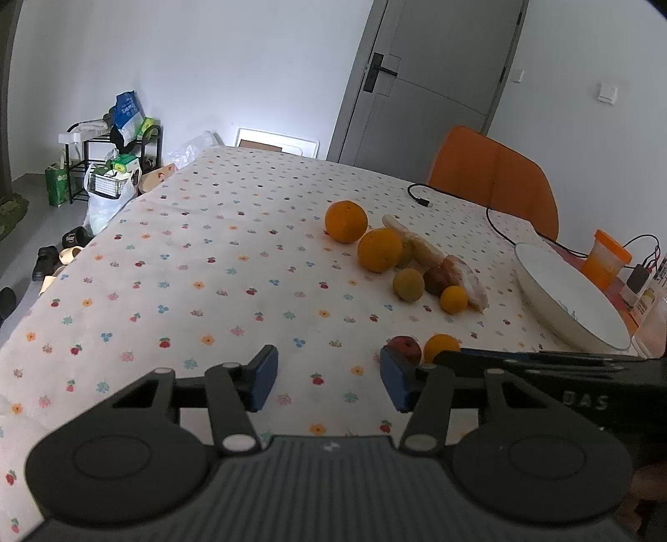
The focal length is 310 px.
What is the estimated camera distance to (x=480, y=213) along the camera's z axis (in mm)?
563

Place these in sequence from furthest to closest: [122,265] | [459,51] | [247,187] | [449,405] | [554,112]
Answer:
[459,51] > [554,112] > [247,187] > [122,265] > [449,405]

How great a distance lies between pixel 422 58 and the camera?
1.344 m

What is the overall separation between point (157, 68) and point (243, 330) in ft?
6.243

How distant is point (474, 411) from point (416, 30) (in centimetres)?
182.8

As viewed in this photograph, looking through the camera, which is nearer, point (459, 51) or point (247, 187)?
point (247, 187)

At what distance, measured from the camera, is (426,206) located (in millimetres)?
481

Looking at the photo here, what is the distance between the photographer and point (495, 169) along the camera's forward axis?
78.1 cm

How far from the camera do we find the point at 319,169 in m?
0.488

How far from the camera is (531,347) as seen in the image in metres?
0.243

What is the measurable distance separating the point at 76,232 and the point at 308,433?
1688 millimetres

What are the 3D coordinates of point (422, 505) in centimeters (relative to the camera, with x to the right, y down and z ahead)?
(1.5, 3.8, 4.1)

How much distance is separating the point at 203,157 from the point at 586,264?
0.747m

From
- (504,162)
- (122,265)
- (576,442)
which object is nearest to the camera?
(576,442)

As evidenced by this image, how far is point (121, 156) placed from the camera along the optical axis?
1238 mm

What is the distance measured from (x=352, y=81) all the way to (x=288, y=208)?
1.466 m

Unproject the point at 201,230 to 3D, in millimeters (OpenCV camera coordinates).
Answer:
(-118, -43, 259)

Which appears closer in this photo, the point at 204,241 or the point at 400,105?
the point at 204,241

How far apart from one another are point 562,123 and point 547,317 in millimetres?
1320

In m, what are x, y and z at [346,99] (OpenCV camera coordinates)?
(0.074, -0.970, 1.478)

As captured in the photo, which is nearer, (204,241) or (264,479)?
(264,479)

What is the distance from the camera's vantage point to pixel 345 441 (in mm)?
60

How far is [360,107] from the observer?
4.957 ft
